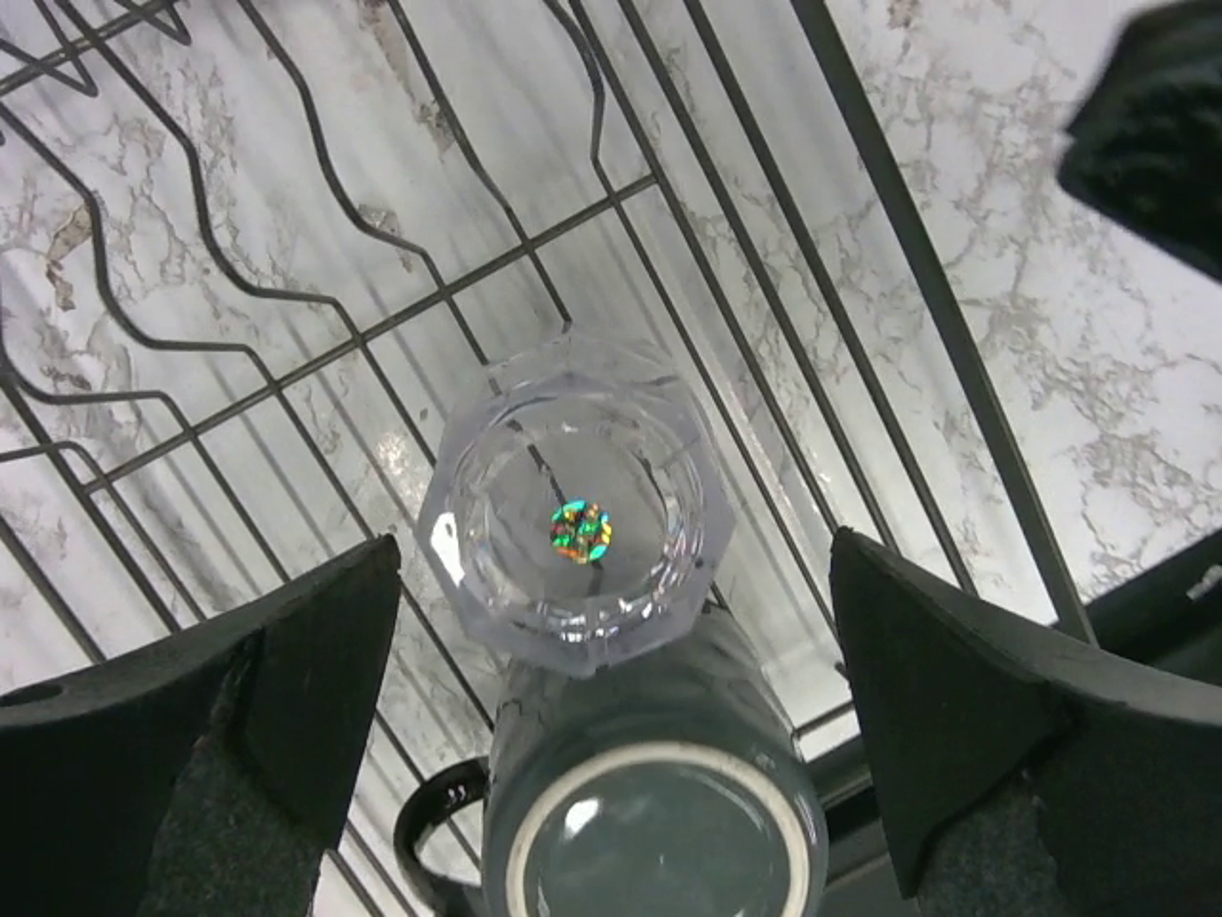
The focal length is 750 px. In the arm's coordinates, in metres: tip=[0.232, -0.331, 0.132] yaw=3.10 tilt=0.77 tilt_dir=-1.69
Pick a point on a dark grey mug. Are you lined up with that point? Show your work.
Dark grey mug: at (650, 824)
Spot straight below the gripper: (610, 543)
Offset right in the picture ≈ 0.009 m
Offset up in the picture ≈ -0.068 m
Picture right, in the arm's axes = (cos(yaw), sin(yaw)) = (cos(3.10), sin(3.10)) = (-0.999, 0.042)
Picture up, in the arm's axes = (-sin(yaw), cos(yaw)) = (-0.042, -0.999)
Move = offset right · picture right + offset up · picture up = 0.009 · (-0.999, 0.042) + (-0.068) · (-0.042, -0.999) = (-0.006, 0.068) m
Goal = tip + move = (0.232, -0.331) + (-0.006, 0.068) = (0.226, -0.263) m
Length of the move = √((-0.006)² + 0.068²) = 0.068 m
Lined up (within 0.02 m)? 0.068 ≥ 0.02, so no
